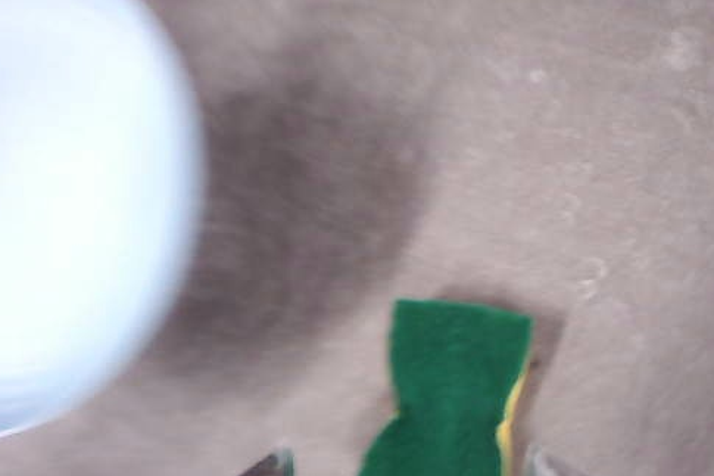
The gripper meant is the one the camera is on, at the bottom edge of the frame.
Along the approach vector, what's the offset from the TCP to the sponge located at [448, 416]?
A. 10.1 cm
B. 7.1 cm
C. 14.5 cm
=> C.
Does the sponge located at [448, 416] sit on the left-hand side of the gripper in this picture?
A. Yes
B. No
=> B.
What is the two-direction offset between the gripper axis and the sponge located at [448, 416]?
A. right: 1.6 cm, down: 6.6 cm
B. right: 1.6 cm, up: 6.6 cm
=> A.
